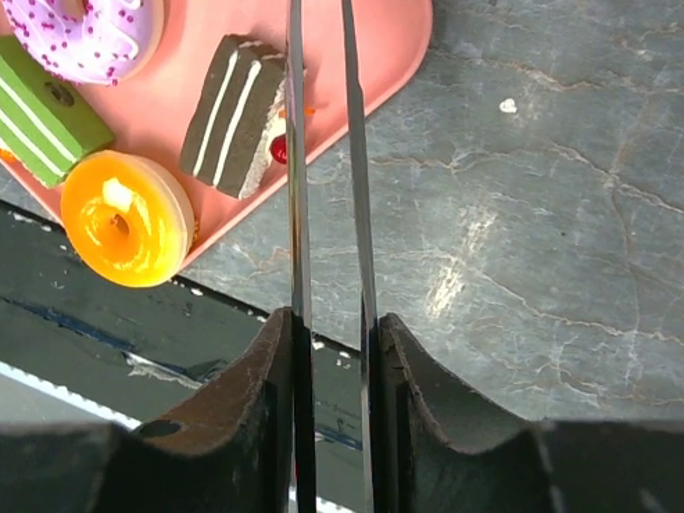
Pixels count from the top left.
point (673, 142) depth from viewpoint	22.8 centimetres
depth of point (70, 132)	25.4 centimetres
point (558, 104) depth	23.2 centimetres
distance camera to point (58, 58)	23.3 centimetres
measured depth of point (480, 82)	23.5 centimetres
measured depth of point (336, 204)	27.2 centimetres
depth at point (383, 115)	25.0 centimetres
